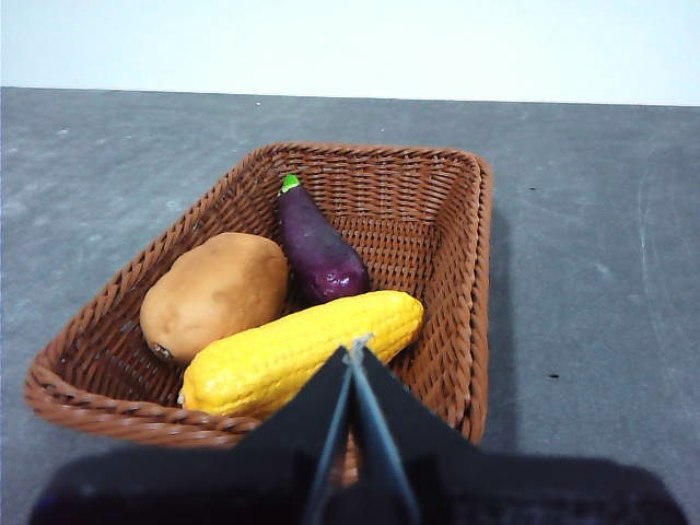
Check which of the spot at 473,277 and the spot at 176,32 is farther from the camera. Tell me briefly.
=> Probably the spot at 176,32.
How far is the spot at 375,59 from me, looking through this camera? Tell me briefly.
=> Roughly 0.689 m.
Which has the lower depth value, the spot at 7,73 or the spot at 148,164? Tell me briefly.
=> The spot at 148,164, by the look of it.
The spot at 117,54 is how far from the camera? Tell me briefly.
=> I'd say 0.757 m.
Roughly how far is the spot at 7,73 from the spot at 375,59 in the actual scene? Tell me briefly.
=> 0.616 m
Please verify whether the lens is less than 0.2 m from the spot at 503,374.
=> no
